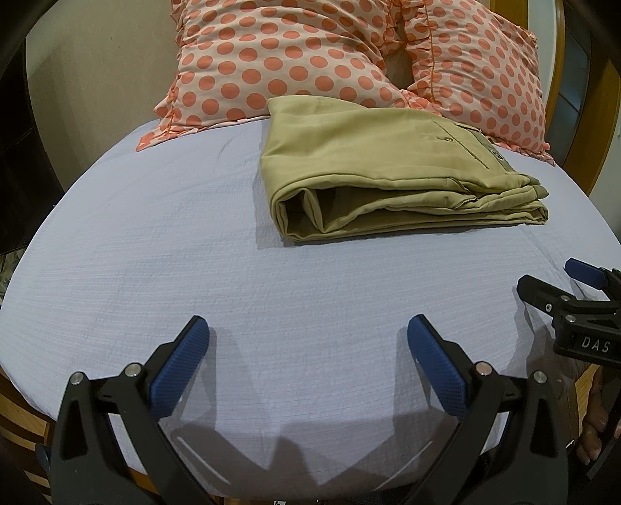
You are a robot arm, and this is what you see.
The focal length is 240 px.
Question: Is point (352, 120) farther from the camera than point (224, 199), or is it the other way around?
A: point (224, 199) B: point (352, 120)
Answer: B

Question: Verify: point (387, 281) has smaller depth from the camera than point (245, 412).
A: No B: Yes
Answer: A

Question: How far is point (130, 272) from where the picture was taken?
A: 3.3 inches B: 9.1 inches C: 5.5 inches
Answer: C

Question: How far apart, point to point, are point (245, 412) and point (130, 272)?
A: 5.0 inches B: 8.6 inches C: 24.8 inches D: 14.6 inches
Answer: A

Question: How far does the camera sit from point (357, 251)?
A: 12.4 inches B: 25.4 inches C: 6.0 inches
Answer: C

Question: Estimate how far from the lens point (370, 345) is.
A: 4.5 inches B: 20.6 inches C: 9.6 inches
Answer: A

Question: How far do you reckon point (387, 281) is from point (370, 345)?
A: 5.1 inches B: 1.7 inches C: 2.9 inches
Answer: B

